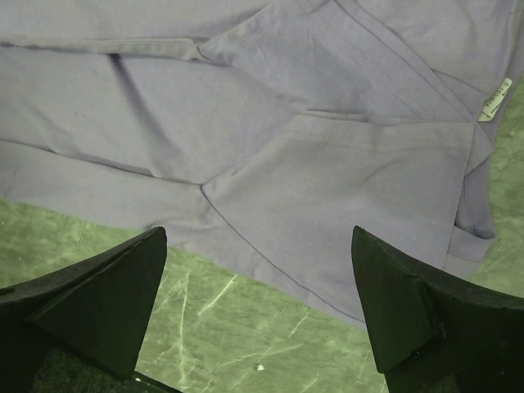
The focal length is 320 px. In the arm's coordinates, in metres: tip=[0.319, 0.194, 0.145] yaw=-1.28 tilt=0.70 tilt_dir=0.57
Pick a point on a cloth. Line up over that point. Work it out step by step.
Cloth: pixel (308, 120)
Spot straight below the gripper: (299, 186)
Gap right in the picture ≈ 0.006 m
Gap up in the picture ≈ 0.054 m
Picture right, in the arm's axes = (cos(yaw), sin(yaw)) = (cos(-1.28), sin(-1.28)) = (0.287, -0.958)
Picture up, in the arm's axes = (-sin(yaw), cos(yaw)) = (0.958, 0.287)
Move = gap right * picture right + gap up * picture up = 0.006 * (0.287, -0.958) + 0.054 * (0.958, 0.287) = (0.053, 0.010) m
Target = tip + move = (0.319, 0.194) + (0.053, 0.010) = (0.372, 0.204) m
Distance to move = sqrt(0.053^2 + 0.010^2) = 0.054 m
Already lined up (within 0.02 m)? 0.054 >= 0.02, so no
